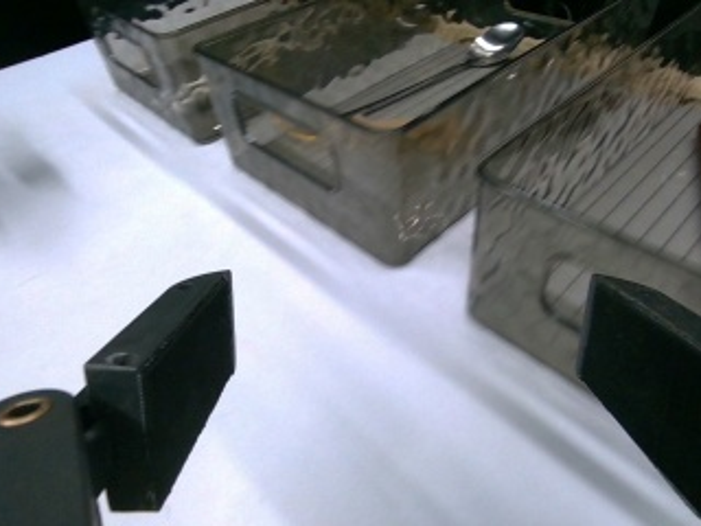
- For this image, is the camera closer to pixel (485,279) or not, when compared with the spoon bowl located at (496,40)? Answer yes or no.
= Yes
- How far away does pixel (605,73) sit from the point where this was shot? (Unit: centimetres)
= 21
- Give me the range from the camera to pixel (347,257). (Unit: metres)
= 0.24
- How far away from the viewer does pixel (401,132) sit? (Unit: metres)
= 0.18
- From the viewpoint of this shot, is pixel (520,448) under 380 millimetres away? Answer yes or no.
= Yes
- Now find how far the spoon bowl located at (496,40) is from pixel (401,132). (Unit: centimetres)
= 25
